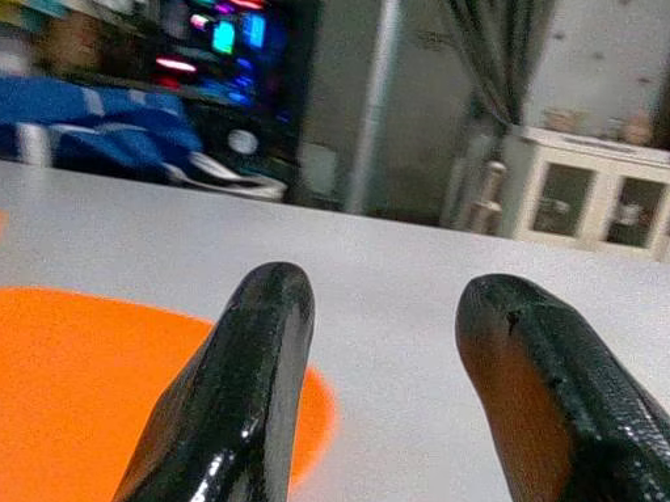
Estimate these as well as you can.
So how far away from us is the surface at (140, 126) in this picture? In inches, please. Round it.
33 in
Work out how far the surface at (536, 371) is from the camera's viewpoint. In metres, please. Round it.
0.07 m
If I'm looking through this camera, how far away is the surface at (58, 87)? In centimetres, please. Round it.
80 cm
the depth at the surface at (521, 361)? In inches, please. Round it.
3 in
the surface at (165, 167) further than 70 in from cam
No
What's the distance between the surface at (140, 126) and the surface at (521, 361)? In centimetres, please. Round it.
86 cm
